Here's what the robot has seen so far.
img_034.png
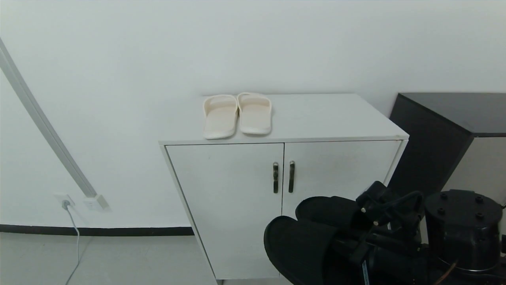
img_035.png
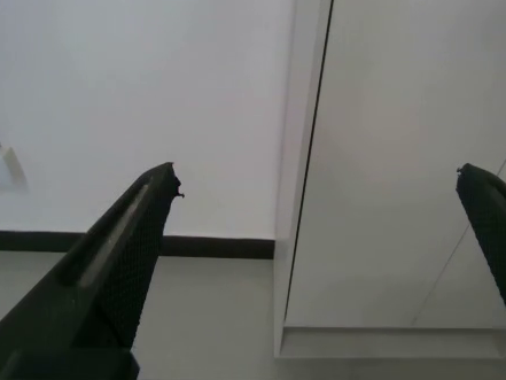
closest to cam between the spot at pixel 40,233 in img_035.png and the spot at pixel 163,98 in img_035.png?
The spot at pixel 163,98 in img_035.png.

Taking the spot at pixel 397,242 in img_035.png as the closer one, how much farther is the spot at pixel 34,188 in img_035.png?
About 0.310 m.

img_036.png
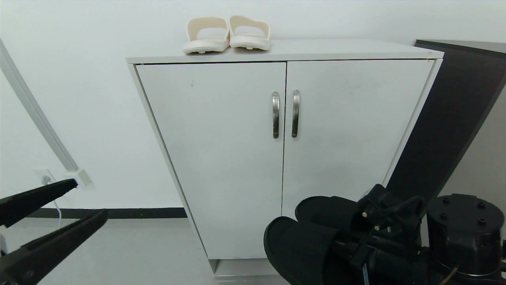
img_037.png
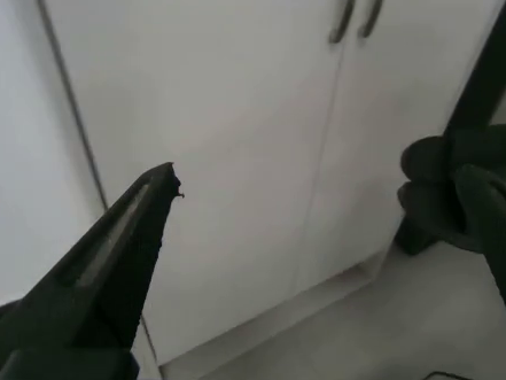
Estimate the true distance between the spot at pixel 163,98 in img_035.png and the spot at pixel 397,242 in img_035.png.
About 0.504 m.

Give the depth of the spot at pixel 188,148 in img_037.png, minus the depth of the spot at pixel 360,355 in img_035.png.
-0.469 m.

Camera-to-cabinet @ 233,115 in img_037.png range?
About 0.375 m.

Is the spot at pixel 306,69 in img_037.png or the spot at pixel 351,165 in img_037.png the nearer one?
The spot at pixel 306,69 in img_037.png.

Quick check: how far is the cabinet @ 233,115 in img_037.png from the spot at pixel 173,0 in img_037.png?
About 0.120 m.

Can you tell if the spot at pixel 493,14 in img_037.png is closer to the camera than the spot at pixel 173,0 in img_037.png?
No.

